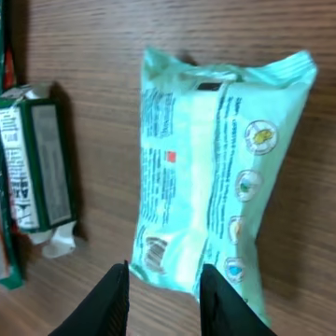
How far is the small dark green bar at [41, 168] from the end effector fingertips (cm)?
14.1 cm

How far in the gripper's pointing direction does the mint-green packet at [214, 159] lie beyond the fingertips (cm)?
4.4 cm

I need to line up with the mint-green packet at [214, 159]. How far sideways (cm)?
2.1 cm right

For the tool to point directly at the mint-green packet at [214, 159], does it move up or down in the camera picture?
up

